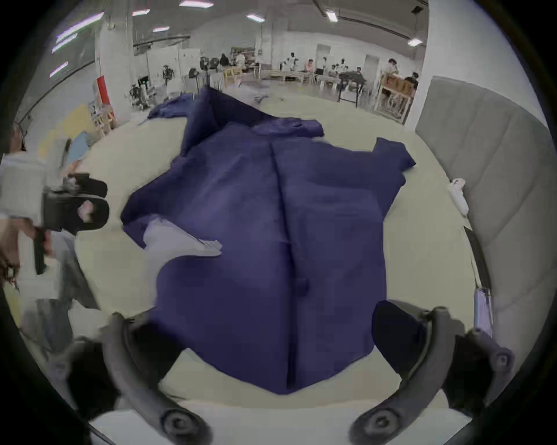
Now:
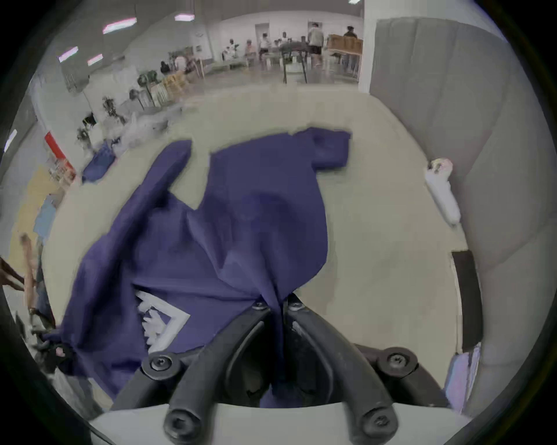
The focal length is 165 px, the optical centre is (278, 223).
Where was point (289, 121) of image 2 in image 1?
[363, 129]
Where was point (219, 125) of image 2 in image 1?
[311, 114]
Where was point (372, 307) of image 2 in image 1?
[423, 228]
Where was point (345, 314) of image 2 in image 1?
[410, 225]
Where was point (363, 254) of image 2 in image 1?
[415, 202]
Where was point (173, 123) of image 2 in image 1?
[263, 101]
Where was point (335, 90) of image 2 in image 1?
[389, 120]
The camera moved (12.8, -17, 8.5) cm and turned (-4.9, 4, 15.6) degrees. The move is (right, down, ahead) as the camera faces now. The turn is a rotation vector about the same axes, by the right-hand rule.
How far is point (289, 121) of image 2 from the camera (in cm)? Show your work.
Match in image 1: (363, 129)
Lens distortion: too large to triangulate
Depth: about 34.5 cm
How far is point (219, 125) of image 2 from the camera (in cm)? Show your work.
Match in image 1: (311, 114)
Lens distortion: too large to triangulate
Depth: about 36.8 cm
